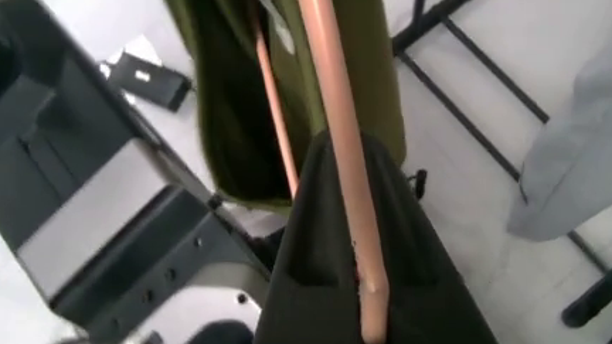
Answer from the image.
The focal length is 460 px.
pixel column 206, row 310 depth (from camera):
13.7 inches
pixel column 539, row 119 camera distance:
42.0 inches
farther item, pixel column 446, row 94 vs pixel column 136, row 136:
pixel column 446, row 94
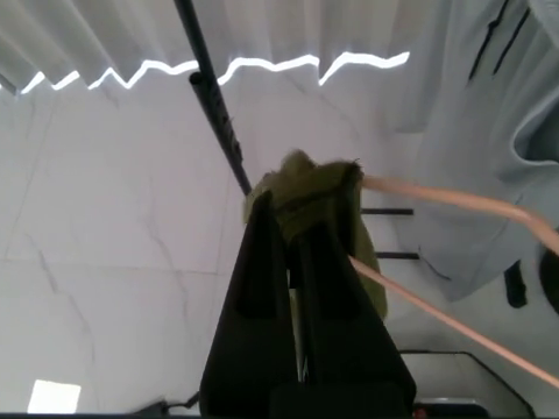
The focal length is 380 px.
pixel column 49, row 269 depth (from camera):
48.7 inches
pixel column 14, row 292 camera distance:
47.7 inches
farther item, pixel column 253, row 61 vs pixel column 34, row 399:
pixel column 253, row 61
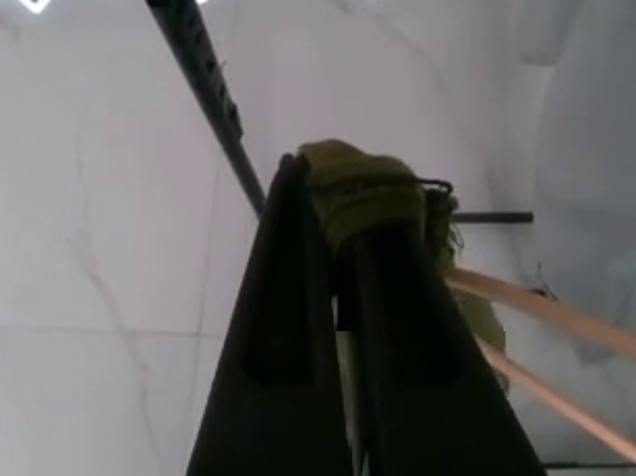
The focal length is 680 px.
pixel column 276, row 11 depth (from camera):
56.9 inches
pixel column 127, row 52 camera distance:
56.5 inches
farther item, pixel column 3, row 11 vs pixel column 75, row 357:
pixel column 3, row 11
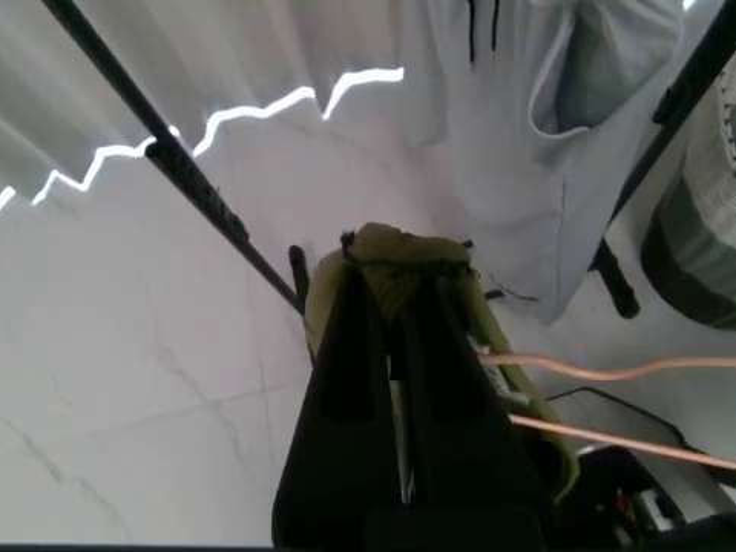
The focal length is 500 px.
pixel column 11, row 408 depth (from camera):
49.4 inches
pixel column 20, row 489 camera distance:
46.0 inches
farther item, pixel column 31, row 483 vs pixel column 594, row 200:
pixel column 31, row 483
